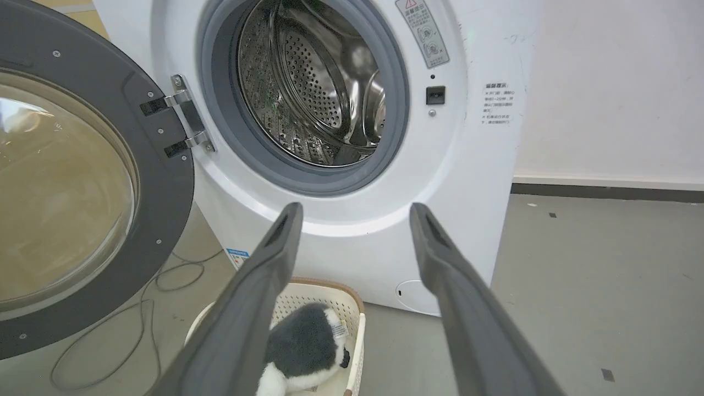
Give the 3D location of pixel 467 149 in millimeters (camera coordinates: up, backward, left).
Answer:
(60, -336, -147)

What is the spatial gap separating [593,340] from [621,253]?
0.28 m

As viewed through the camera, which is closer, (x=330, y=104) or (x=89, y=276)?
(x=89, y=276)

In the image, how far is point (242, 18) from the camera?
0.39 meters

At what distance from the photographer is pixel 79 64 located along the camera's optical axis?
32.8 cm

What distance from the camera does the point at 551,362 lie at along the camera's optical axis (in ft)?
1.58

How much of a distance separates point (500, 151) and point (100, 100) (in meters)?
0.53

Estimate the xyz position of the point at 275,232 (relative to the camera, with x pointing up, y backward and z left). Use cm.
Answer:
(-1.2, -9.4, 2.6)

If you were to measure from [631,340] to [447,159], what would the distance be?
0.53 meters

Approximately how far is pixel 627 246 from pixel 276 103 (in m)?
0.98

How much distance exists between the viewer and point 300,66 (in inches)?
28.82

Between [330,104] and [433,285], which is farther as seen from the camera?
[330,104]

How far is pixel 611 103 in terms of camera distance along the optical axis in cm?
65.2

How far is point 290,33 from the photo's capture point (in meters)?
0.69

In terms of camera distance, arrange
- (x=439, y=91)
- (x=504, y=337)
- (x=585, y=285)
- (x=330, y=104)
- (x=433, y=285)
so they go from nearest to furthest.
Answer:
(x=504, y=337) < (x=433, y=285) < (x=439, y=91) < (x=585, y=285) < (x=330, y=104)

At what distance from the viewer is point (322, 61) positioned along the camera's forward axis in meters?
0.71

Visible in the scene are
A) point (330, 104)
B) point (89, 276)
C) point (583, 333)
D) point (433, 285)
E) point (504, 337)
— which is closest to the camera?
point (504, 337)

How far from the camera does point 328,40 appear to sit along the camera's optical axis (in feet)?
2.24

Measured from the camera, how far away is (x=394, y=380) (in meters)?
0.51

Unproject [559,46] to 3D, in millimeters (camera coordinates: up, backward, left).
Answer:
(367, -625, -504)

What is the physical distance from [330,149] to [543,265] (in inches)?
24.98

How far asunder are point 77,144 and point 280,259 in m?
0.44

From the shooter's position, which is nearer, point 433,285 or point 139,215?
point 433,285
